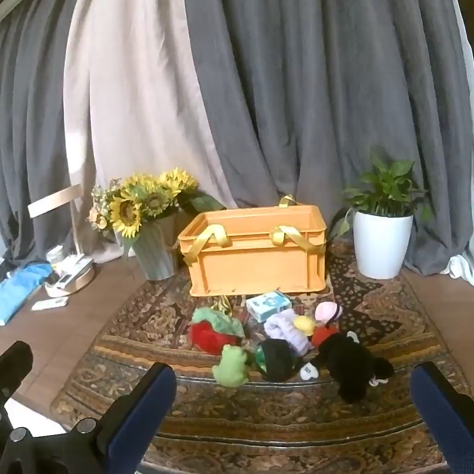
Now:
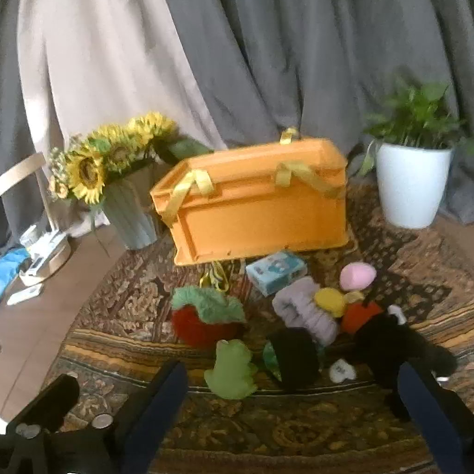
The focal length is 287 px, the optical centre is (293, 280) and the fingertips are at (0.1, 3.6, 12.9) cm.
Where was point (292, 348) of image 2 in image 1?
[276, 352]
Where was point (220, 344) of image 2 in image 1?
[226, 347]
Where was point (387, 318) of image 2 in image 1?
[345, 338]
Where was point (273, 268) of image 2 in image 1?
[266, 302]
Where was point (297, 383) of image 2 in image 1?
[277, 378]
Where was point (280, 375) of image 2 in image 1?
[266, 369]
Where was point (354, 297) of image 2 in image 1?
[322, 323]
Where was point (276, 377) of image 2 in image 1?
[263, 370]
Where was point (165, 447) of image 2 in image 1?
[178, 417]
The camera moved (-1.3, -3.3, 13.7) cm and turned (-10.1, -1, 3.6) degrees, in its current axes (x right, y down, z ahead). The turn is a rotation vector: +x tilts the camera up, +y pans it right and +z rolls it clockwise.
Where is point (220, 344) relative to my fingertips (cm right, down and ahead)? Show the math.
In image 1: (226, 347)
Lens distortion: small
Without the rotation = (226, 347) rotated by (10.1, 1, -3.6) degrees = (236, 299)
Disparity in y = 299 - 344 = -45 px
Pixels from centre = 299 - 280 = 19 px
Depth = (focal length · move down - pixels from centre · move ahead) / disparity = (287 · (-3.3) - 19 · 13.7) / (-45) = (-947.1 - 260.3) / (-45) = -1207.4 / (-45) = 26.8 cm
Right of the camera ≈ -7.1 cm
Down from the camera ≈ 6.2 cm
From the fingertips = (right, down, depth) - fingertips = (-7.1, 6.2, 26.8) - (0.1, 3.6, 12.9) = (-7.2, 2.6, 13.9) cm
Between the fingers? no
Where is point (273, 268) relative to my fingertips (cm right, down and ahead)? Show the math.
In image 1: (266, 302)
Lens distortion: small
Without the rotation = (266, 302) rotated by (10.1, 1, -3.6) degrees = (271, 253)
Disparity in y = 253 - 268 = -15 px
Pixels from centre = 253 - 280 = -27 px
Depth = (focal length · move down - pixels from centre · move ahead) / disparity = (287 · (-3.3) - (-27) · 13.7) / (-15) = (-947.1 - (-369.9)) / (-15) = -577.2 / (-15) = 38.5 cm
Right of the camera = (x - centre x) · depth / focal length = (273 - 293) · 38.5 / 287 = -2.7 cm
Down from the camera = (y - centre y) · depth / focal length = (268 - 280) · 38.5 / 287 = -1.6 cm
From the fingertips = (right, down, depth) - fingertips = (-2.7, -1.6, 38.5) - (0.1, 3.6, 12.9) = (-2.8, -5.2, 25.6) cm
Between the fingers? no
